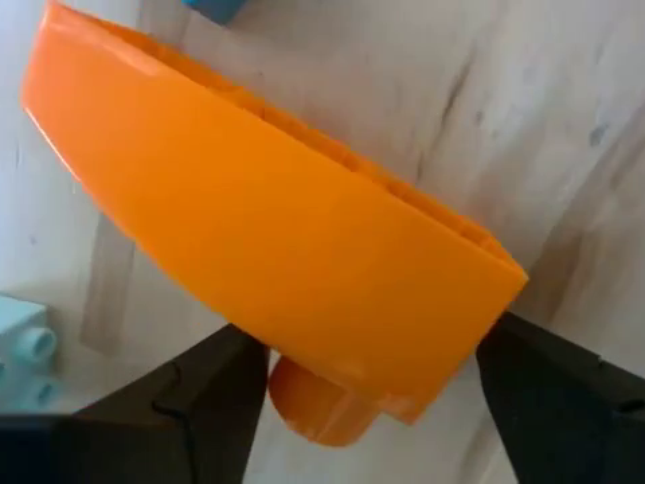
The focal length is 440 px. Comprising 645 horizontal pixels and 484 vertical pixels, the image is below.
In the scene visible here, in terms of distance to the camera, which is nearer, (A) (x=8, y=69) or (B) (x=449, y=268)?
(B) (x=449, y=268)

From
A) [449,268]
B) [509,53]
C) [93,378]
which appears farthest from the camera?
[93,378]

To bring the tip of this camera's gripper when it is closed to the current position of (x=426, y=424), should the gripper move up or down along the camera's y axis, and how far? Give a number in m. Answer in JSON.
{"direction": "down", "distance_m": 0.030}

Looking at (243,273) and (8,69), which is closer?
(243,273)

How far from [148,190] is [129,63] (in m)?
0.02

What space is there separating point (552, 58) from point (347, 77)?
0.146ft

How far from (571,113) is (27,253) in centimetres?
14.3

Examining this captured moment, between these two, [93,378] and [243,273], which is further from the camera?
[93,378]

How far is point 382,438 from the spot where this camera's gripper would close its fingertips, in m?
0.04

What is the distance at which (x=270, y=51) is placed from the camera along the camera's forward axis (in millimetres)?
100

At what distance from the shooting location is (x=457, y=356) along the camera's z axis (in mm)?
71

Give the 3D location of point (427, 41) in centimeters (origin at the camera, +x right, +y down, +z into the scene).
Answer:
(2.3, -4.4, 9.5)

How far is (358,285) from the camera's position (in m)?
0.07

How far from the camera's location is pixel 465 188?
0.10 m

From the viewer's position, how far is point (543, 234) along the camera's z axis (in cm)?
10.1

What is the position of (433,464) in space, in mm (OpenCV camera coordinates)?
(31, 63, 121)

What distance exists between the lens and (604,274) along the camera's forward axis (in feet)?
0.33

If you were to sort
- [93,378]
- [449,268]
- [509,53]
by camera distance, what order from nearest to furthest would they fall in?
[449,268] → [509,53] → [93,378]

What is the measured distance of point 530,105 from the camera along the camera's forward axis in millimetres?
95

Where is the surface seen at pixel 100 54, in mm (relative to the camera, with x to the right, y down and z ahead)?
(-38, -32, 75)

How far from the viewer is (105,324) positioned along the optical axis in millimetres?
124

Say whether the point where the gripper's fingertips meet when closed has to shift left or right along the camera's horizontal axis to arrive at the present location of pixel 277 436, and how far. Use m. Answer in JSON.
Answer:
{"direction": "left", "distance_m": 0.026}

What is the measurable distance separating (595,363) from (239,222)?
6.4 centimetres

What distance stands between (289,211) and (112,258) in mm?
72

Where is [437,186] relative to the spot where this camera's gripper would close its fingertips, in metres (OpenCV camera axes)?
(0.014, -0.033, -0.007)

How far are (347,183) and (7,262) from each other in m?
0.11

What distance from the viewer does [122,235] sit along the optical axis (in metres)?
0.12
